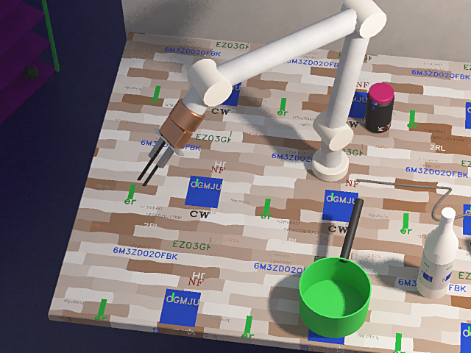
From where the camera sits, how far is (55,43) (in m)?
4.375

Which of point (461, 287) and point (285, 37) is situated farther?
point (461, 287)

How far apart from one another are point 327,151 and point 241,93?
38.3 centimetres

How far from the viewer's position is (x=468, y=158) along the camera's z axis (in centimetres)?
298.2

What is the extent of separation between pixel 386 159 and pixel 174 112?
0.726 m

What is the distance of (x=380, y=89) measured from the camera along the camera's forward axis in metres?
2.959

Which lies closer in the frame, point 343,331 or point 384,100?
point 343,331

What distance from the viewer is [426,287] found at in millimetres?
2682

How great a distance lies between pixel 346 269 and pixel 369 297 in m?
0.120

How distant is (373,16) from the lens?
252.8 cm

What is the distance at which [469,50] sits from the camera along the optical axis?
316.2cm

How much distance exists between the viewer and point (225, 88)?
248.1 cm

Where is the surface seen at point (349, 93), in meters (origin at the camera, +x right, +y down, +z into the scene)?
(0.278, -0.203, 2.717)

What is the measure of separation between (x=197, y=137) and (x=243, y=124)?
132 millimetres

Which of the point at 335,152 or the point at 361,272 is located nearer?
the point at 361,272

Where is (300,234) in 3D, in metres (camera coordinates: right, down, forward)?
(0.165, 0.147, 2.836)

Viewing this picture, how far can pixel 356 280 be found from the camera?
8.874 ft
